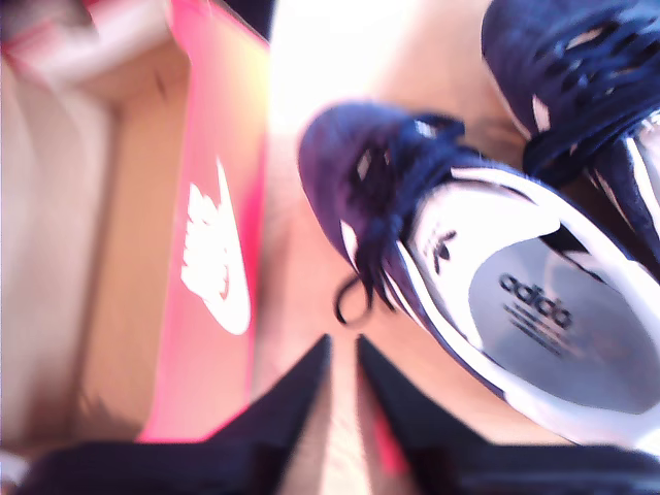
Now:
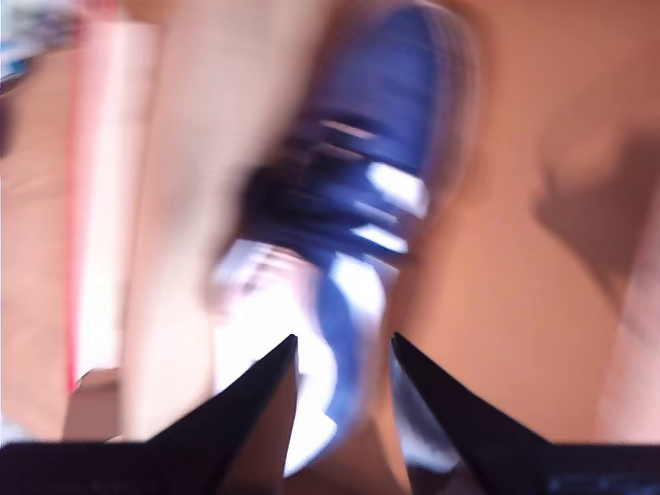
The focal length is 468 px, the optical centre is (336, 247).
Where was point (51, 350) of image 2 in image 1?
out of view
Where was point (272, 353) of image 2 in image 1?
on the gripper
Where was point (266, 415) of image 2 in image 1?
on the gripper
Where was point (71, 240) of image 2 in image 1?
out of view
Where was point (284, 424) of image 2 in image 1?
on the gripper
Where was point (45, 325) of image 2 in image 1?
out of view
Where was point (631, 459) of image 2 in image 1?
on the gripper
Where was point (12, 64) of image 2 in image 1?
out of view
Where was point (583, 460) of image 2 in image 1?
on the gripper
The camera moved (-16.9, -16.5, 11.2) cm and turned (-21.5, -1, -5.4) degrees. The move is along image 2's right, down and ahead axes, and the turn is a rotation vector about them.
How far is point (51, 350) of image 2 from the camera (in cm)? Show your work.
Same point in image 1: out of view, so can't triangulate
Depth by eye ≈ 49.1 cm
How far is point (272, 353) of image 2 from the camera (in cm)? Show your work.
Same point in image 1: it moves with the camera, so can't triangulate
Depth by eye ≈ 11.7 cm
